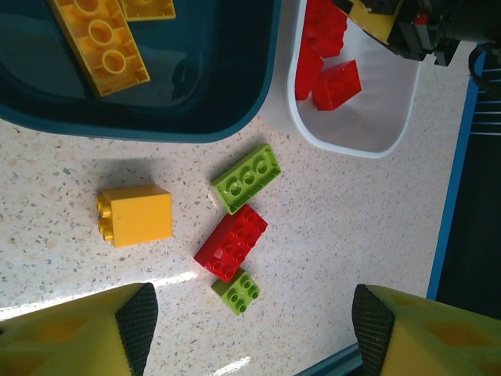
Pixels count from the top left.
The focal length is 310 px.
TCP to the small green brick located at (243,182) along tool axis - 6.6 in
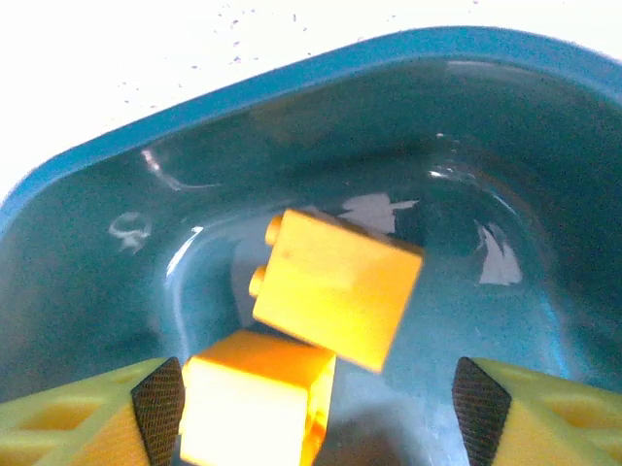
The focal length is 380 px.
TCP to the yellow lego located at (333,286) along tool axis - 0.6 in
